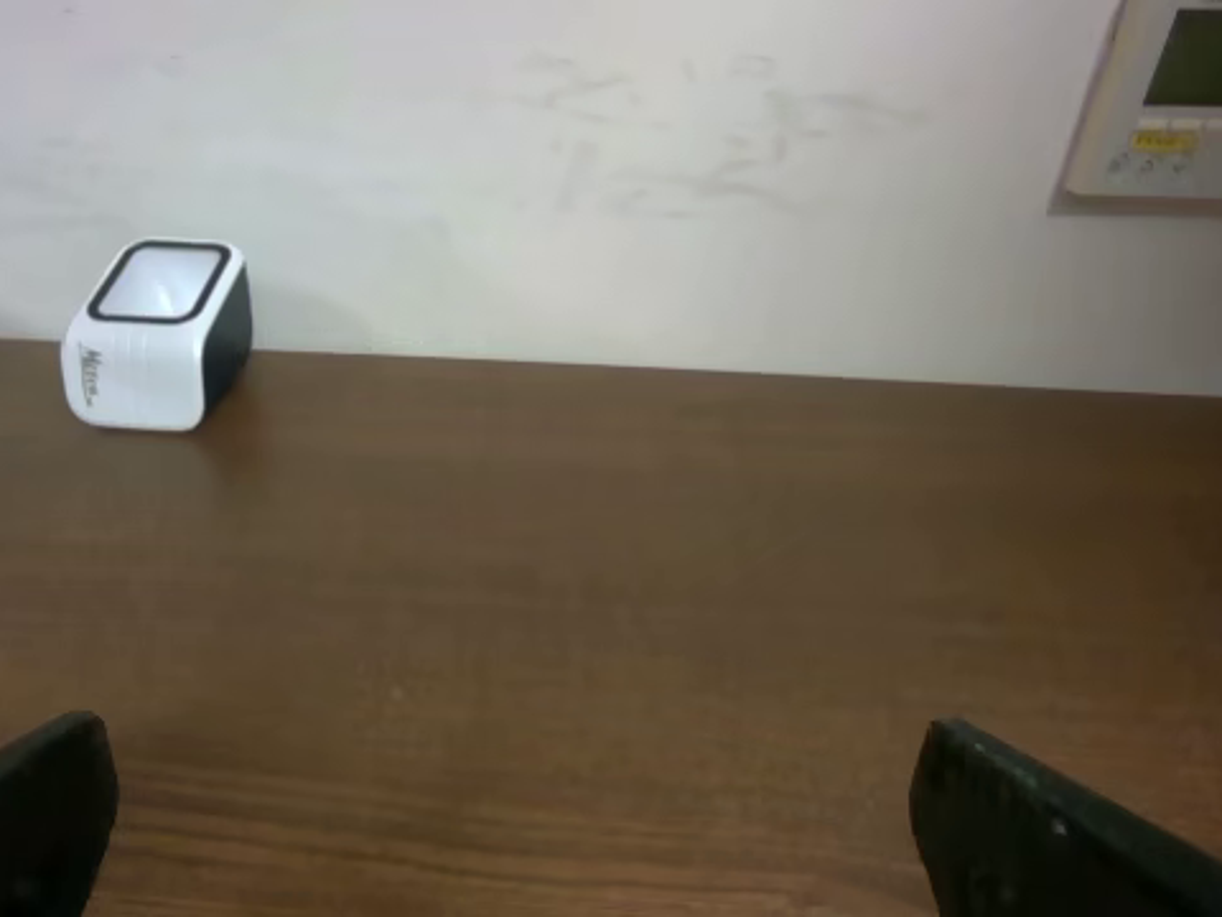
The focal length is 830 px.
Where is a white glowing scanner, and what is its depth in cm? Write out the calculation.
Location: (156, 340)
Endpoints: (67, 334), (250, 334)
Span in the image = 250 − 67 = 183 px
True span ≈ 11.6 cm
Depth = focal length × true span ÷ span in the image = 830 × 11.6 ÷ 183 = 52.6 cm
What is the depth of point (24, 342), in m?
0.644
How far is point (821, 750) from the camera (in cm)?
31.3
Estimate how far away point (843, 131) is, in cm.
53.9
